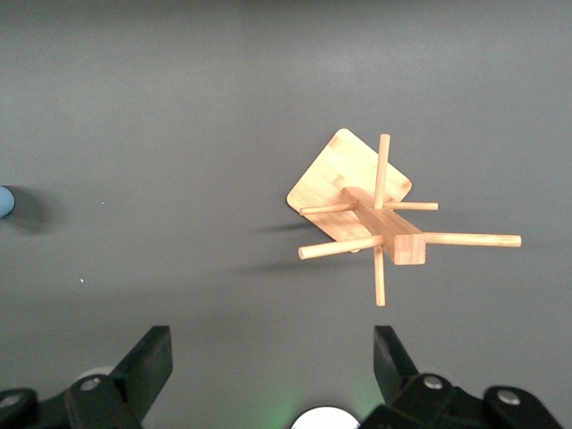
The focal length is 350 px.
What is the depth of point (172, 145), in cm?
59.6
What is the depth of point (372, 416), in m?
0.085
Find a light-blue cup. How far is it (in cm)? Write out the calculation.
Location: (6, 198)
Edge pixels: (7, 189), (7, 214)
Size in pixels = 214 - 189 = 25 px
Actual size ≈ 4.6 cm
Depth = focal length * actual size / size in pixels = 350 * 4.6 / 25 = 64.4 cm
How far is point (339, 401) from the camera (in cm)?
67.5
